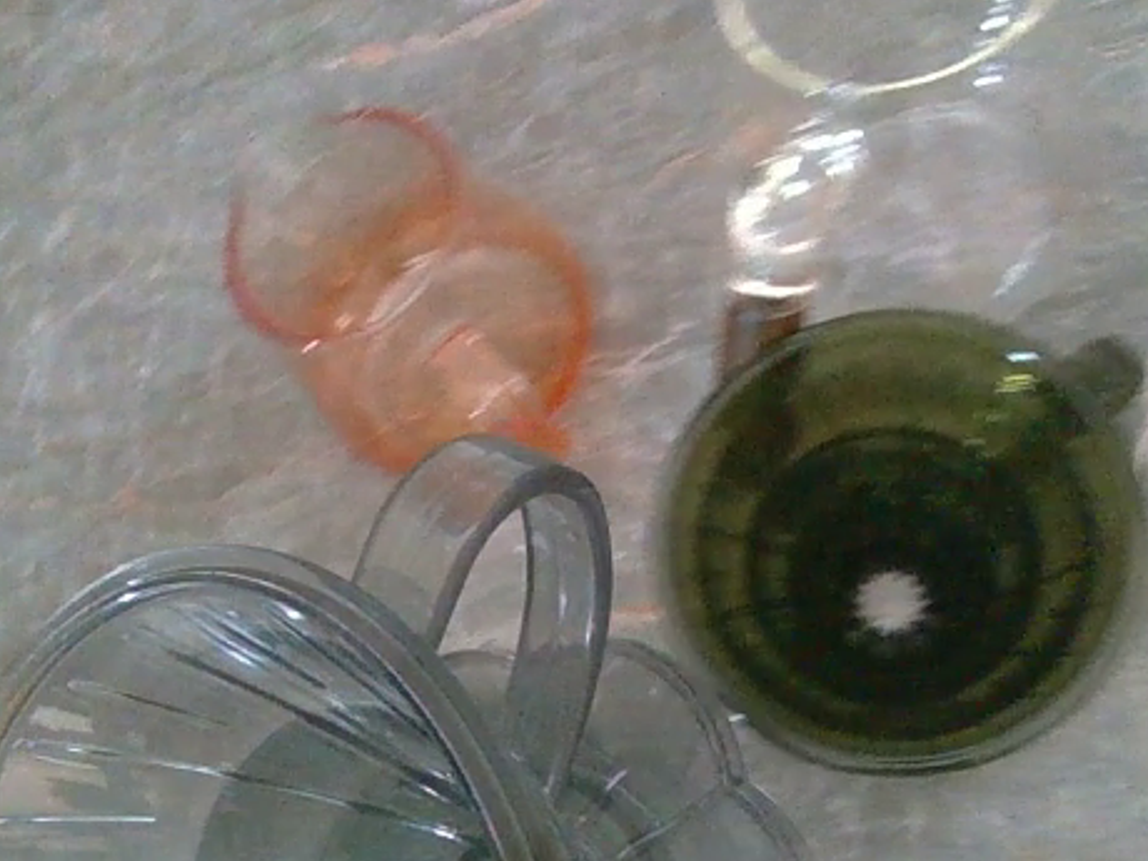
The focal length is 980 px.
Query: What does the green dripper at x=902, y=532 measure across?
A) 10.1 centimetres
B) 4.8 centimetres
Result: A
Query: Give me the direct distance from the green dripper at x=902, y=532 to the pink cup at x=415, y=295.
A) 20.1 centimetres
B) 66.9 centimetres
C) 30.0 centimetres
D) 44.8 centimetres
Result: A
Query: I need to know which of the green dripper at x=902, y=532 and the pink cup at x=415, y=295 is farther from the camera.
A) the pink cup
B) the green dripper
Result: A
